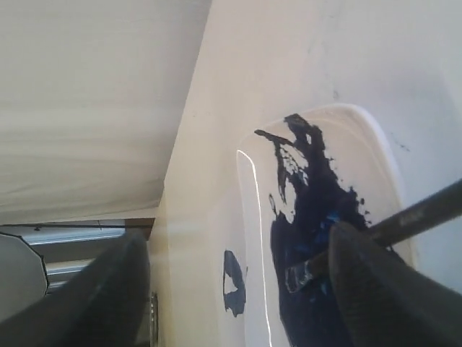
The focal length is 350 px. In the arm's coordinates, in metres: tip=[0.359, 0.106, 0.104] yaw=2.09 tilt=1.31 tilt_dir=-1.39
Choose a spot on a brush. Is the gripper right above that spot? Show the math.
Brush: at (419, 213)
Spot straight below the gripper: (415, 244)
Error right in the image ≈ 0.004 m
Error up in the image ≈ 0.014 m
Image right, in the arm's axes = (cos(yaw), sin(yaw)) = (cos(2.09), sin(2.09)) = (-0.496, 0.868)
Image up, in the arm's axes = (-sin(yaw), cos(yaw)) = (-0.868, -0.496)
Move = error right × image right + error up × image up = 0.004 × (-0.496, 0.868) + 0.014 × (-0.868, -0.496) = (-0.014, -0.003) m
Target = tip + move = (0.359, 0.106) + (-0.014, -0.003) = (0.345, 0.103) m
Distance to move = √((-0.014)² + (-0.003)²) = 0.014 m
Lined up (within 0.02 m)? 0.014 < 0.02, so yes
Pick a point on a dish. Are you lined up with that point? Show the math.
Dish: at (376, 145)
Spot straight below the gripper: (415, 244)
Error right in the image ≈ -0.052 m
Error up in the image ≈ 0.040 m
Image right, in the arm's axes = (cos(yaw), sin(yaw)) = (cos(2.09), sin(2.09)) = (-0.496, 0.868)
Image up, in the arm's axes = (-sin(yaw), cos(yaw)) = (-0.868, -0.496)
Move = error right × image right + error up × image up = -0.052 × (-0.496, 0.868) + 0.040 × (-0.868, -0.496) = (-0.009, -0.065) m
Target = tip + move = (0.359, 0.106) + (-0.009, -0.065) = (0.350, 0.041) m
Distance to move = √((-0.009)² + (-0.065)²) = 0.066 m
Lined up (within 0.02 m)? 0.066 ≥ 0.02, so no
